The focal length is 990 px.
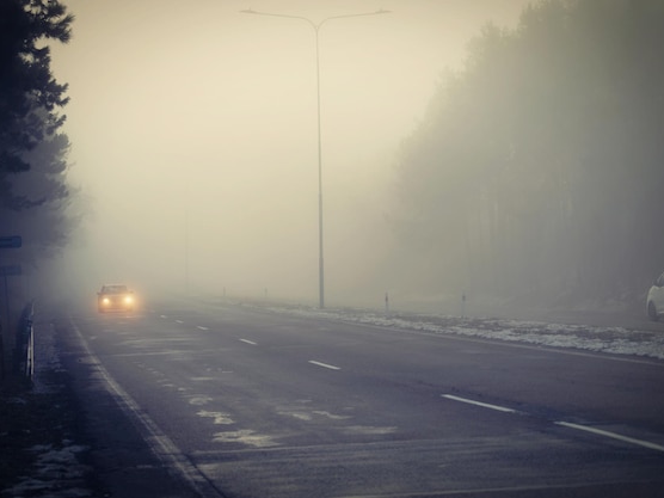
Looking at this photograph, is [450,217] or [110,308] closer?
[110,308]

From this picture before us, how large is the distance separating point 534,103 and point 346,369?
3483 cm

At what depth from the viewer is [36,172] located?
6886 cm

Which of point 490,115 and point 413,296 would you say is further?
point 413,296

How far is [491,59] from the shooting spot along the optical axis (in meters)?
55.5

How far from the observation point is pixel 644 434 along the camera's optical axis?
35.7ft

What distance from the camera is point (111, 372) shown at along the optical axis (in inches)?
817

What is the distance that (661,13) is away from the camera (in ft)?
143

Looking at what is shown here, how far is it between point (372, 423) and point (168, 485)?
13.0 ft

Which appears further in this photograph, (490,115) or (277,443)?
(490,115)

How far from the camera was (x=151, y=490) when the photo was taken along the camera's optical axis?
28.9 feet

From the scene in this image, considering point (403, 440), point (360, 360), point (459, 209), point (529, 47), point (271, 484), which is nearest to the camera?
point (271, 484)

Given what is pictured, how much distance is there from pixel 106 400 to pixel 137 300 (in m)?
59.1

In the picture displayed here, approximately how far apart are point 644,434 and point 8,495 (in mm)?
6657

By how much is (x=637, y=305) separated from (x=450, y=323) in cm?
1542

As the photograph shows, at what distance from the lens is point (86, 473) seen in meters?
9.60

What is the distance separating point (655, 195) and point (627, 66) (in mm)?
6268

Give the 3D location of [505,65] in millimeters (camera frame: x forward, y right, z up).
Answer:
(54379, 9565, 10124)

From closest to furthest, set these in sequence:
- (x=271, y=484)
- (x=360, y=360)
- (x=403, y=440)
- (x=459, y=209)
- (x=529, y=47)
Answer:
(x=271, y=484) < (x=403, y=440) < (x=360, y=360) < (x=529, y=47) < (x=459, y=209)

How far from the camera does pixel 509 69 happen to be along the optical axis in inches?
2129

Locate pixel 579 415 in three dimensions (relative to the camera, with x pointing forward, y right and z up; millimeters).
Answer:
(12574, 3153, -2112)

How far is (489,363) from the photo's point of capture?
20090 millimetres

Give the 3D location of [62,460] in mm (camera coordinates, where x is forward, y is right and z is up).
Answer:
(10404, -2841, -2230)
